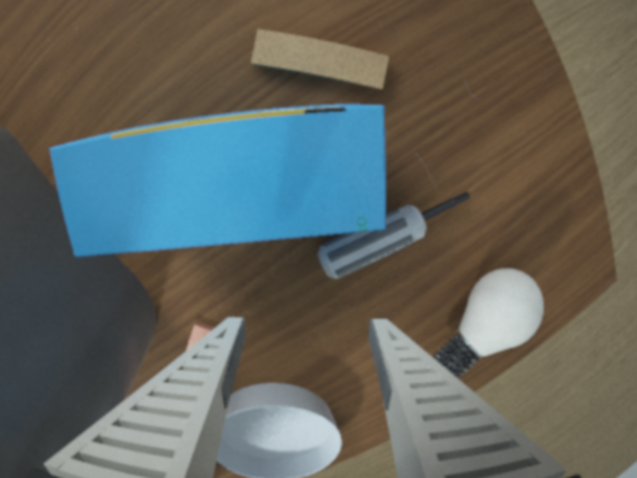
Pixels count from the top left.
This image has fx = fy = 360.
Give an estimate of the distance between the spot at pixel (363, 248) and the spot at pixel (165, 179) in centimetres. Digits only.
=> 11.3
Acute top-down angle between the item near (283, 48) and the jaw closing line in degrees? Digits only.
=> 10
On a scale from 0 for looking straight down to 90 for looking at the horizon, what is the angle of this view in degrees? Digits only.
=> 22
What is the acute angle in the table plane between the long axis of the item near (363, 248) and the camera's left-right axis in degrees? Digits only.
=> 25
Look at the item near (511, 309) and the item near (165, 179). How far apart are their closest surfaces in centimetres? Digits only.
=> 10.3
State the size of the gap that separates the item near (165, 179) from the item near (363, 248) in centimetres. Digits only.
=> 2.4
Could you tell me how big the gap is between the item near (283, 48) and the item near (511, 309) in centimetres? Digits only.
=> 12.9
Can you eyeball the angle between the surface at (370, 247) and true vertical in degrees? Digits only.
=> 82
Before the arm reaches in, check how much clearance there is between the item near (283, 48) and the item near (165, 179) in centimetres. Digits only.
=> 1.2
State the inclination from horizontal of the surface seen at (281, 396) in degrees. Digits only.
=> 81
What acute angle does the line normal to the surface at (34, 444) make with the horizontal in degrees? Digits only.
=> 0
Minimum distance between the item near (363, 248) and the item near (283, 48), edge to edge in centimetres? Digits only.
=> 6.4
